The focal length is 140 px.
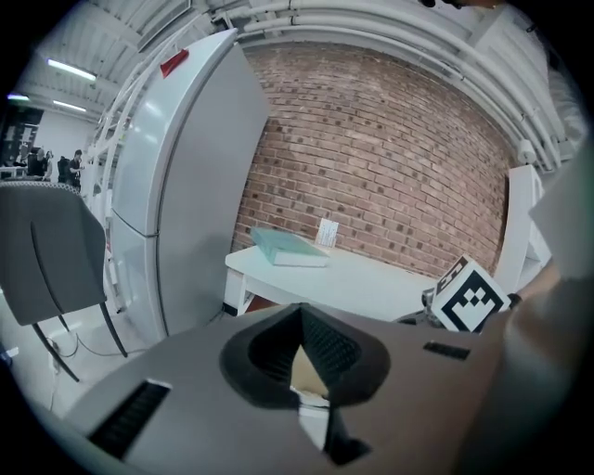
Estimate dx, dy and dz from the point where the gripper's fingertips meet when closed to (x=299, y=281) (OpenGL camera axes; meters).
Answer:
(-0.004, -0.036, -0.162)

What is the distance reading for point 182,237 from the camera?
0.465 meters

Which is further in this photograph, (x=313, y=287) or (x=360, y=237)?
(x=360, y=237)

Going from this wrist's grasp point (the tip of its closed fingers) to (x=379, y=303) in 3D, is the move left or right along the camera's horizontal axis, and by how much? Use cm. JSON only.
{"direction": "right", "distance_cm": 16.9}

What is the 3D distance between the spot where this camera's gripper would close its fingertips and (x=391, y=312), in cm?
24.9

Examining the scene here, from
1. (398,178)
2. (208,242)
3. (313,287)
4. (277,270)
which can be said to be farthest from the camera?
(398,178)

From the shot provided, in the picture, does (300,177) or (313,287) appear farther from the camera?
(300,177)

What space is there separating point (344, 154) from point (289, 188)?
0.394 m

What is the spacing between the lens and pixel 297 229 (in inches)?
32.84

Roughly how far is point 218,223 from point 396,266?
1059 mm

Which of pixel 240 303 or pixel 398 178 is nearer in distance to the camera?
pixel 240 303

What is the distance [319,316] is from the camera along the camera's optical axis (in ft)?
0.268

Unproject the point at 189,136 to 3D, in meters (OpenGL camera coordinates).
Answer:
(-0.367, 0.343, -0.345)

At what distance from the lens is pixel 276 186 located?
82.7 cm

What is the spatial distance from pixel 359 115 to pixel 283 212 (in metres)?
0.809

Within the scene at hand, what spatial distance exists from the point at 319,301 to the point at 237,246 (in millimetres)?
826

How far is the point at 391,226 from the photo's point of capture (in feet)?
2.418

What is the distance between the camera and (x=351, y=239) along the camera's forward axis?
78.8cm

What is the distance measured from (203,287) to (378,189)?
113.8 cm

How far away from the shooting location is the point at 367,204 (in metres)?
0.749

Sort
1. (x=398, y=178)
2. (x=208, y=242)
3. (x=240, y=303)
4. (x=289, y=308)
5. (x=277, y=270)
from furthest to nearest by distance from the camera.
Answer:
(x=398, y=178) → (x=208, y=242) → (x=240, y=303) → (x=277, y=270) → (x=289, y=308)

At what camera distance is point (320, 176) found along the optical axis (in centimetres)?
77.6

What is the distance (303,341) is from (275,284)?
15.3 cm

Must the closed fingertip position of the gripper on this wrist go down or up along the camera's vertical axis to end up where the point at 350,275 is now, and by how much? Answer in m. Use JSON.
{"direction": "down", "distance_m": 0.060}

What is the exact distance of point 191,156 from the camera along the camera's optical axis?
0.388m

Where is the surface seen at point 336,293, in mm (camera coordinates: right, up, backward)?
(78, -114, -263)

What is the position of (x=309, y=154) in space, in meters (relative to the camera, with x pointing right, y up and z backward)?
(0.073, 0.499, -0.770)
